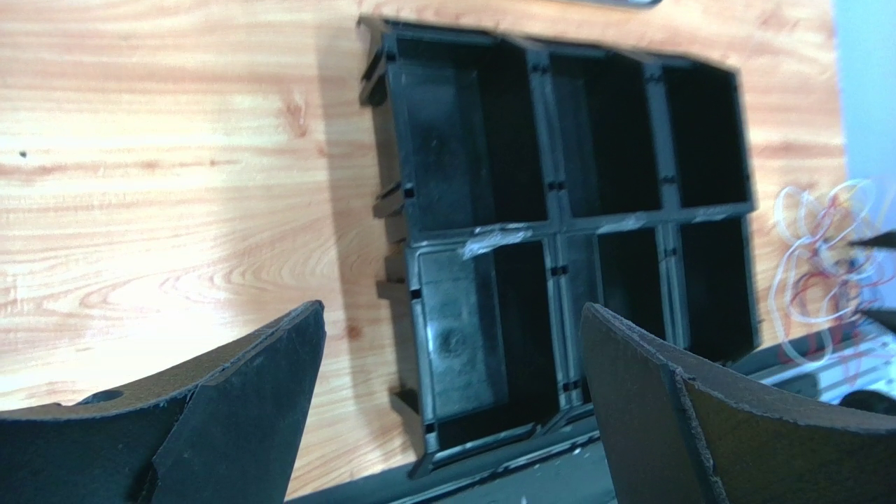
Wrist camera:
How far forward is the black organizer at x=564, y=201, measured from the fingertips along where the gripper points (centimeters)? No need to be exact.
Answer:
17 centimeters
What's the sideways correction so the jaws line up with the black organizer (centimeters)? No need to be exact.
Answer:
Right: 8 centimeters
